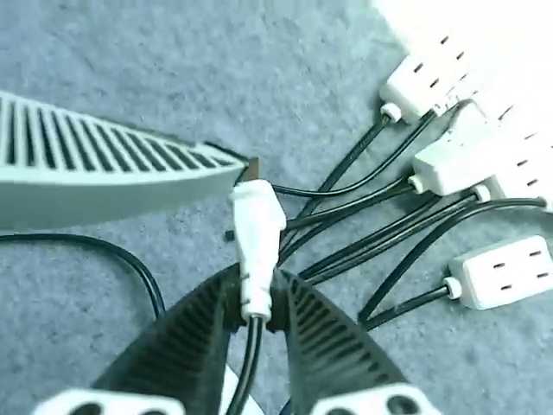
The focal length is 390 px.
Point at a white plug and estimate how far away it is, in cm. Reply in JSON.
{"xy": [504, 272], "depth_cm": 20.3}
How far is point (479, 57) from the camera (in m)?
0.23
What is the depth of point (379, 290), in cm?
20.8
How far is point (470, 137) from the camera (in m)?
0.20
